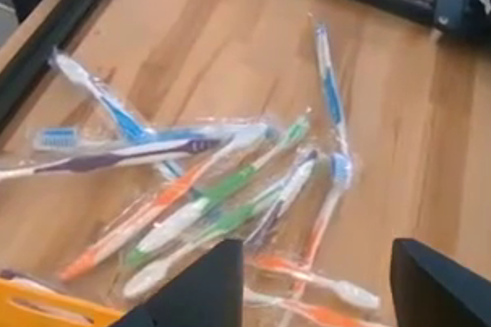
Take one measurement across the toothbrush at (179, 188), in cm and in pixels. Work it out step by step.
Physical span ≈ 18.8 cm
Edges: (62, 279), (264, 124)
Span in the image = sqrt((264 - 62)^2 + (279 - 124)^2) = 255 px
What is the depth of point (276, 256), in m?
0.375
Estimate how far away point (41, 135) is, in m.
0.384
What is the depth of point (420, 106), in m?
0.487
